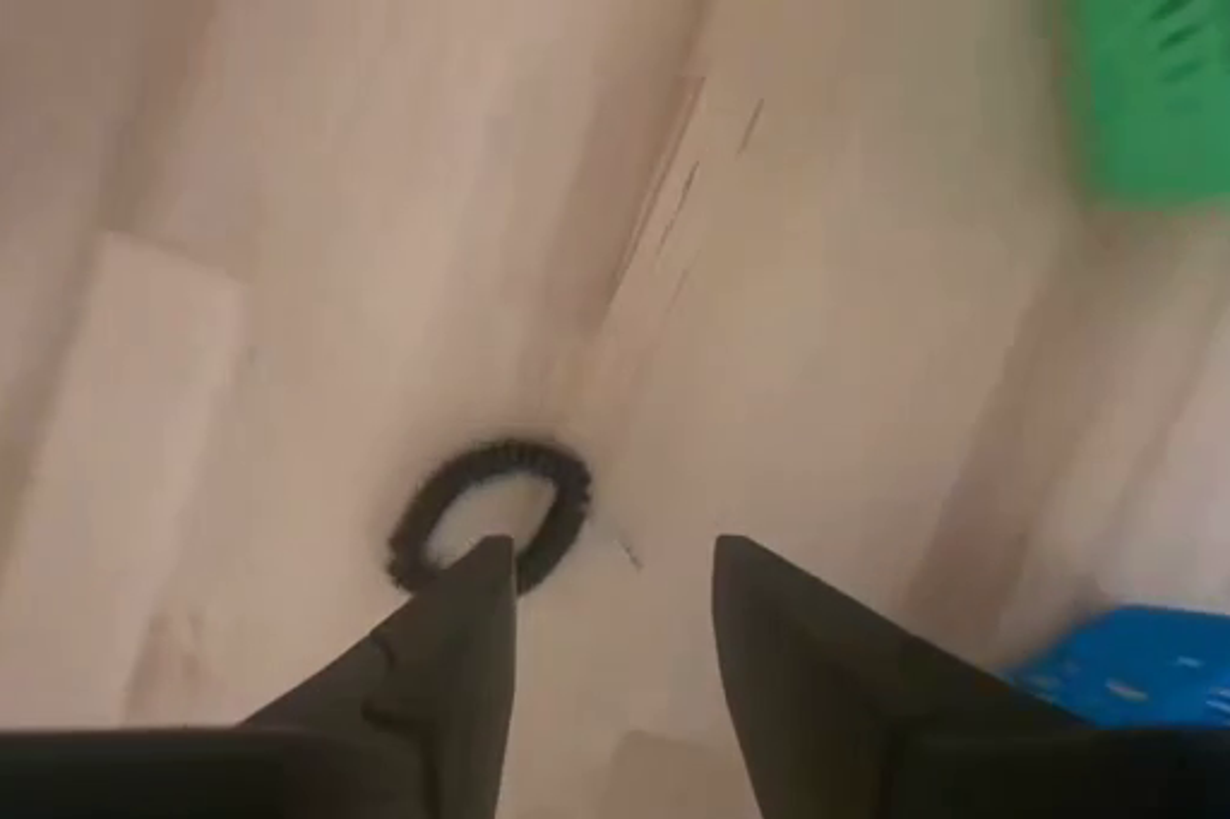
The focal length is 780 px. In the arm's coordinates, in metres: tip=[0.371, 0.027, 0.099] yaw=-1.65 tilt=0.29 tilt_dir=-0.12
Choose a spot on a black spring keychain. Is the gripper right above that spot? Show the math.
Black spring keychain: pixel (508, 457)
Going straight down, the gripper lands at: (580, 477)
Offset right in the picture ≈ -0.019 m
Offset up in the picture ≈ 0.005 m
Picture right, in the arm's axes = (cos(yaw), sin(yaw)) = (cos(-1.65), sin(-1.65)) = (-0.079, -0.997)
Picture up, in the arm's axes = (-sin(yaw), cos(yaw)) = (0.997, -0.079)
Move = offset right · picture right + offset up · picture up = -0.019 · (-0.079, -0.997) + 0.005 · (0.997, -0.079) = (0.006, 0.019) m
New position = tip + move = (0.371, 0.027) + (0.006, 0.019) = (0.377, 0.046) m
Distance to move = √(0.006² + 0.019²) = 0.01992 m
Lined up (within 0.02 m)? 0.01992 < 0.02, so yes
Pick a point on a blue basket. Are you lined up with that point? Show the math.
Blue basket: pixel (1154, 668)
Going straight down, the gripper lands at: (580, 477)
Offset right in the picture ≈ 0.144 m
Offset up in the picture ≈ -0.045 m
Picture right, in the arm's axes = (cos(yaw), sin(yaw)) = (cos(-1.65), sin(-1.65)) = (-0.079, -0.997)
Picture up, in the arm's axes = (-sin(yaw), cos(yaw)) = (0.997, -0.079)
Move = offset right · picture right + offset up · picture up = 0.144 · (-0.079, -0.997) + (-0.045) · (0.997, -0.079) = (-0.056, -0.140) m
New position = tip + move = (0.371, 0.027) + (-0.056, -0.140) = (0.315, -0.113) m
Distance to move = √((-0.056)² + (-0.140)²) = 0.151 m
Lined up (within 0.02 m)? 0.151 ≥ 0.02, so no
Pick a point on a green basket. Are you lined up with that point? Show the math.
Green basket: pixel (1195, 97)
Going straight down, the gripper lands at: (580, 477)
Offset right in the picture ≈ 0.135 m
Offset up in the picture ≈ 0.091 m
Picture right, in the arm's axes = (cos(yaw), sin(yaw)) = (cos(-1.65), sin(-1.65)) = (-0.079, -0.997)
Picture up, in the arm's axes = (-sin(yaw), cos(yaw)) = (0.997, -0.079)
Move = offset right · picture right + offset up · picture up = 0.135 · (-0.079, -0.997) + 0.091 · (0.997, -0.079) = (0.080, -0.142) m
New position = tip + move = (0.371, 0.027) + (0.080, -0.142) = (0.451, -0.115) m
Distance to move = √(0.080² + (-0.142)²) = 0.163 m
Lined up (within 0.02 m)? 0.163 ≥ 0.02, so no
